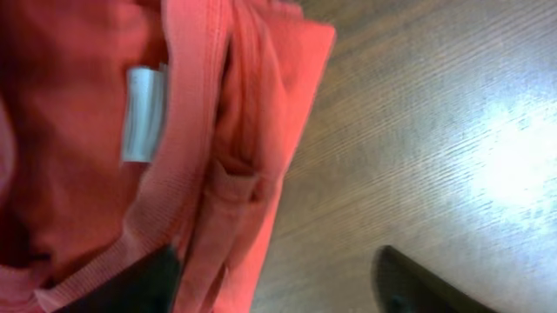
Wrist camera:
Q1. What's the distance between the gripper's fingertips and the fabric at 96,209? No need to be exact. Tell me briefly.
A1. 3 in.

Q2. whats the distance gripper tips -> the small white sewn-in label at 145,78
No need to be exact. Tell me briefly.
A2. About 3 in.

